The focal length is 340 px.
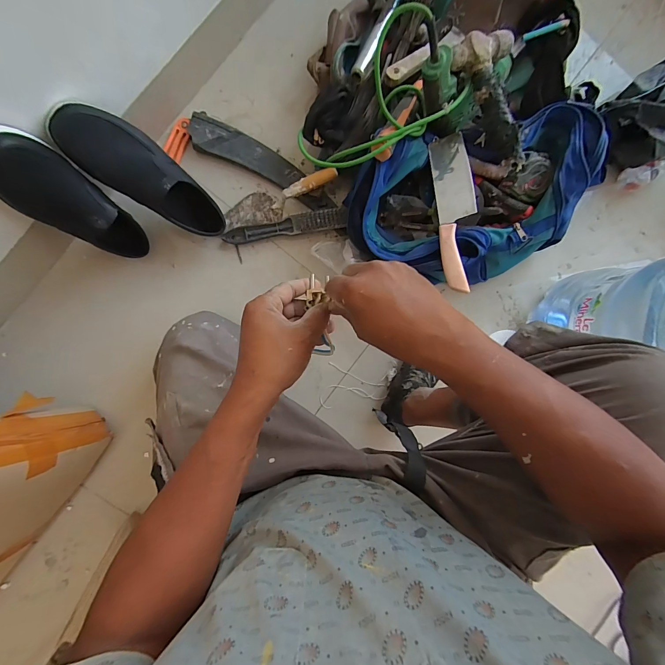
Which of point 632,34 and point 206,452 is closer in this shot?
point 206,452

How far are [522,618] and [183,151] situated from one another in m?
0.790

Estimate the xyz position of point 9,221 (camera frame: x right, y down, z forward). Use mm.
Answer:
(-458, -158, 478)

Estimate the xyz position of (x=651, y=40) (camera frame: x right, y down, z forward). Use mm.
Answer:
(701, -643, 742)

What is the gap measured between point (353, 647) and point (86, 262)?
718mm

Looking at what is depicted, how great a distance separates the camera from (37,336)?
63.9 centimetres

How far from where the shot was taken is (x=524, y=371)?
0.259 meters

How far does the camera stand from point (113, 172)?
1.608 ft

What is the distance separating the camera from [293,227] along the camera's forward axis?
0.654 metres

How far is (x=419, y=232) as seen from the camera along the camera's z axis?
664mm

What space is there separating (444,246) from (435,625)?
19.81 inches

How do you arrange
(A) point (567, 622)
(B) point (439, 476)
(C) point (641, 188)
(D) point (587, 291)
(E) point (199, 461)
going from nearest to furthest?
(A) point (567, 622) < (E) point (199, 461) < (B) point (439, 476) < (D) point (587, 291) < (C) point (641, 188)

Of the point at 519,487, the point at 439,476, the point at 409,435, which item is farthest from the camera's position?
the point at 409,435

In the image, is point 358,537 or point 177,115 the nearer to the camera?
point 358,537

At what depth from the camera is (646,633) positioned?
20.8cm

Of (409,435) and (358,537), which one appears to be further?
(409,435)

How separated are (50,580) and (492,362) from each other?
34.75 inches

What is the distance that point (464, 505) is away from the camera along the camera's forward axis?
1.187 ft

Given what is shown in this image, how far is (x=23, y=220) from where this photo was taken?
0.495 metres

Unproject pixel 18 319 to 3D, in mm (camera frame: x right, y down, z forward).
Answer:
(-584, -25, 627)

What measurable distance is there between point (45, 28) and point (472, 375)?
611mm

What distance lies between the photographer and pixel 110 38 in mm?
450

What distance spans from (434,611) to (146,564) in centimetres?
22.1
